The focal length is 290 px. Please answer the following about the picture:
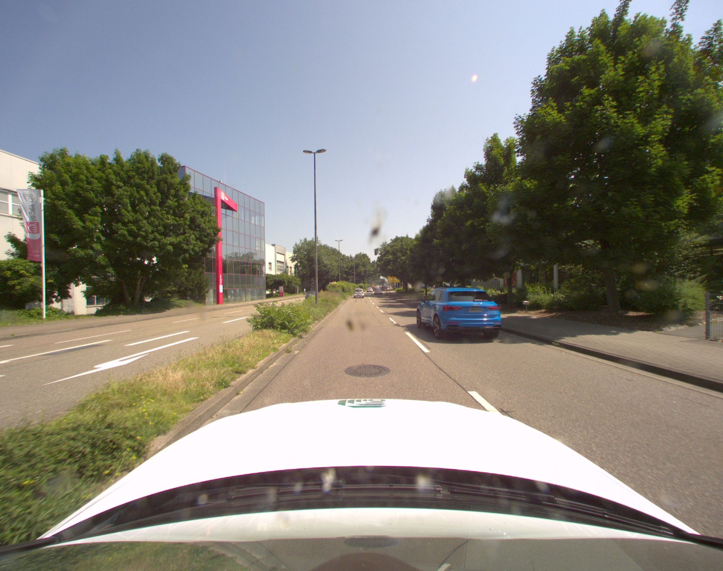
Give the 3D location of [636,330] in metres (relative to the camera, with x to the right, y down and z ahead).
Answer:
(8.23, 1.33, 8.89)

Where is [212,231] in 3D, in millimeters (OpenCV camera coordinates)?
(-13723, -4906, 26786)

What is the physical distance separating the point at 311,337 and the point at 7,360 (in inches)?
305

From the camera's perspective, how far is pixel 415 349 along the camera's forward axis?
24.9ft

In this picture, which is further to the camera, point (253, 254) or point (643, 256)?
point (253, 254)

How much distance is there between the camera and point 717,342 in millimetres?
6747

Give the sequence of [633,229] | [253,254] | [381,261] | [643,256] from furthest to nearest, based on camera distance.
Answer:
[381,261]
[253,254]
[643,256]
[633,229]

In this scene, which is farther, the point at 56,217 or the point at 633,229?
the point at 56,217

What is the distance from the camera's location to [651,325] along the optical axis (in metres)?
9.15

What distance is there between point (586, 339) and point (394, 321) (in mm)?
7799

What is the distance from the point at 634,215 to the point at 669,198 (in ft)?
4.09

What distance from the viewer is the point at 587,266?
11171mm

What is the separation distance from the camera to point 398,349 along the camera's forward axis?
7524 millimetres

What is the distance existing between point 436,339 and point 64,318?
21.8 m

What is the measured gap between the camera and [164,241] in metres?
24.3

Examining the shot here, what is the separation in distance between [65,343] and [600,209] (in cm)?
1842

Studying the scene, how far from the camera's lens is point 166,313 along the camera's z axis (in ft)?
74.5

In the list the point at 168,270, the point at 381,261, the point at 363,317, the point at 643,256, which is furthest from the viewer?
the point at 381,261

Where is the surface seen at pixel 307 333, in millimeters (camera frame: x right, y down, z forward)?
(-1896, 1685, 10247)

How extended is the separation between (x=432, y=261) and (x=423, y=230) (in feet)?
11.9

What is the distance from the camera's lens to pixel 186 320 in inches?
696

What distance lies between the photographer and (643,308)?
32.6 feet

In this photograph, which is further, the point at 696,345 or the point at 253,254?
the point at 253,254
